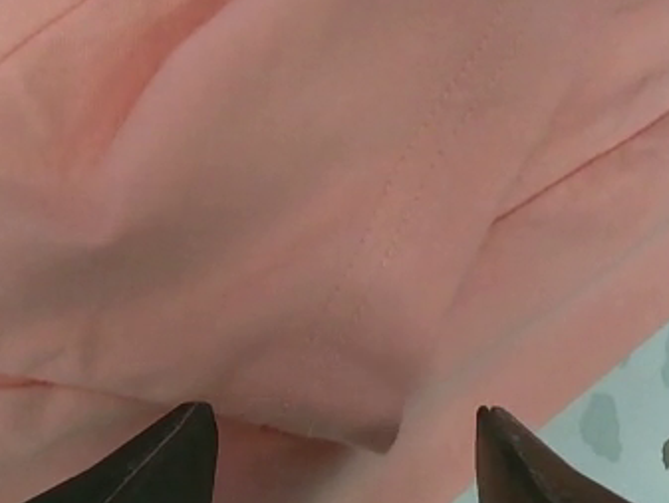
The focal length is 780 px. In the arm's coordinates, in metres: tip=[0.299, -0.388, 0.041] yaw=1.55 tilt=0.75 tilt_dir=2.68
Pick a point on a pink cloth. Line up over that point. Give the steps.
Pink cloth: pixel (340, 126)
Where the gripper would land: (320, 398)
Offset right in the image ≈ 0.003 m
Offset up in the image ≈ 0.055 m
Image right, in the arm's axes = (cos(yaw), sin(yaw)) = (cos(1.55), sin(1.55)) = (0.021, 1.000)
Image up, in the arm's axes = (-sin(yaw), cos(yaw)) = (-1.000, 0.021)
Move = offset right × image right + offset up × image up = 0.003 × (0.021, 1.000) + 0.055 × (-1.000, 0.021) = (-0.055, 0.004) m
New position = tip + move = (0.299, -0.388) + (-0.055, 0.004) = (0.244, -0.384) m
Length of the move = √((-0.055)² + 0.004²) = 0.055 m
Lined up before the move (within 0.02 m)? 0.055 ≥ 0.02, so no
